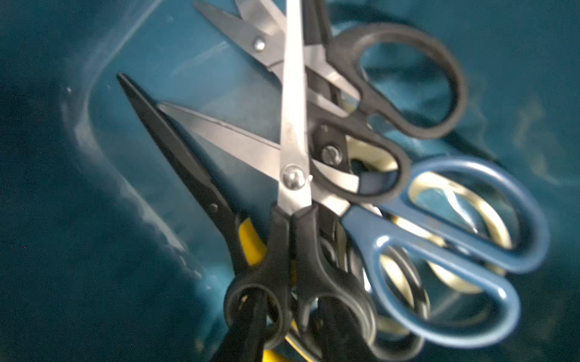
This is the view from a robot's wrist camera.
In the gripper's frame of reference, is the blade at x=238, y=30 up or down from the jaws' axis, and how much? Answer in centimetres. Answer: Up: 10.3 cm
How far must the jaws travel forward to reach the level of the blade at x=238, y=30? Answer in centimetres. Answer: About 4.6 cm
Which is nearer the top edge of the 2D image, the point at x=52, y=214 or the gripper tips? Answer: The point at x=52, y=214
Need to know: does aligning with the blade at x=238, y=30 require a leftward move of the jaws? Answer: Yep
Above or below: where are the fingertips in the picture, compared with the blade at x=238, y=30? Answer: Below
